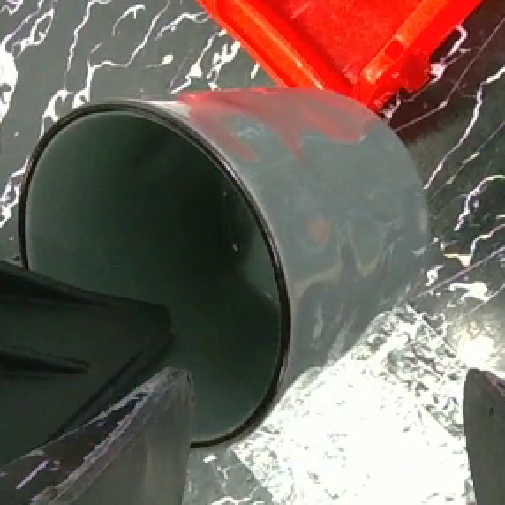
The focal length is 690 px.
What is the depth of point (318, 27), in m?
0.40
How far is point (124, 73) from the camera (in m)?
0.44
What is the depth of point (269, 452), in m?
0.43
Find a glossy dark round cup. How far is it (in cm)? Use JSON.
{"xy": [255, 211], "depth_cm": 14.3}
